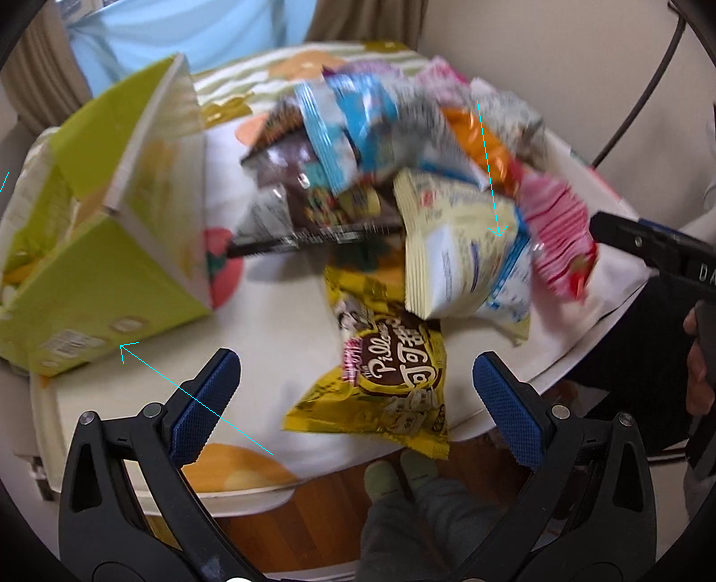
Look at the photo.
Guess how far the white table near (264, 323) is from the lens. 7.1 inches
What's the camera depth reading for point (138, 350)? 6.4 inches
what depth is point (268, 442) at 5.6 inches
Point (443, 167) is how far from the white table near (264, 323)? 6.4 inches
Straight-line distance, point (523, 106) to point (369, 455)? 15.6 inches
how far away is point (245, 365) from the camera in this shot 6.5 inches
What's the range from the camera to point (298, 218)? 6.8 inches
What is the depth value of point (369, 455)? 5.6 inches
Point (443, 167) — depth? 6.6 inches
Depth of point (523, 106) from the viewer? 9.8 inches
